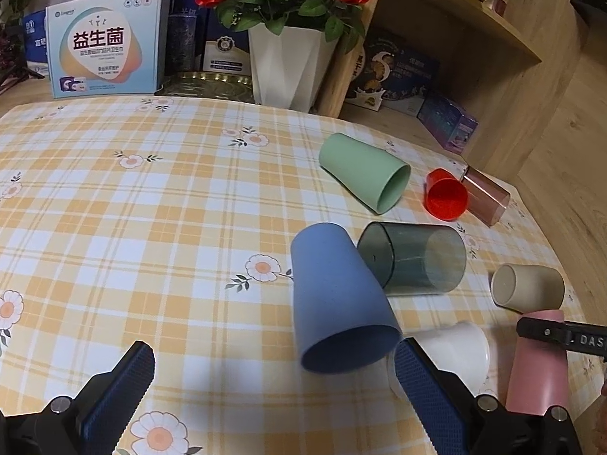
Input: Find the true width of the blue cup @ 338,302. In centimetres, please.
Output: About 6.4 centimetres across.
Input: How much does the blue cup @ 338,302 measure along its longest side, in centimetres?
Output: About 12.0 centimetres, I think.
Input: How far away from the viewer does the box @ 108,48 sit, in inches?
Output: I'd estimate 17.1 inches.
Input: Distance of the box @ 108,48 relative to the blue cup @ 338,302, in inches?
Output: I'd say 25.5 inches.
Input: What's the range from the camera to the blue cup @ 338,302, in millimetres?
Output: That's 181 millimetres.
